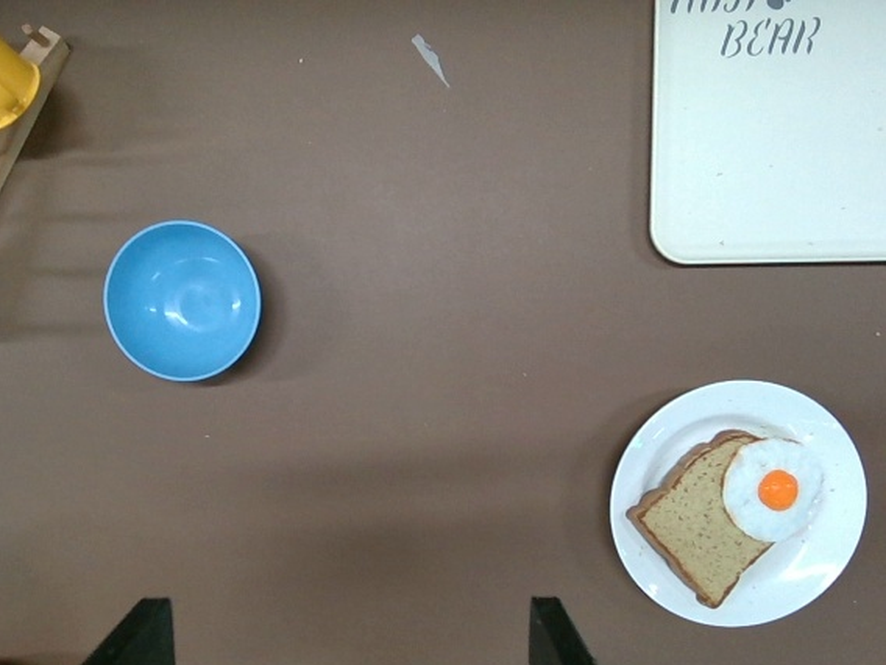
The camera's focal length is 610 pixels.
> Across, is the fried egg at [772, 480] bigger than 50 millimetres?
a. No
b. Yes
b
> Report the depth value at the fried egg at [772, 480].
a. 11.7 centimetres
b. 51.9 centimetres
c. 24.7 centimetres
b
